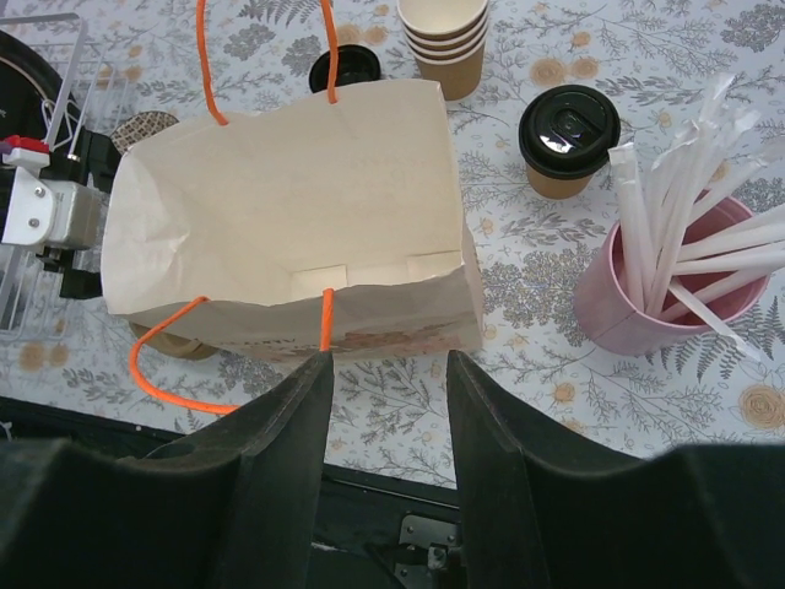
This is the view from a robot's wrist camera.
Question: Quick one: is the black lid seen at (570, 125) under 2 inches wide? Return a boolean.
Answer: false

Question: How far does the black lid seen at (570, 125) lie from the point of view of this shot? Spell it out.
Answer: seventeen inches

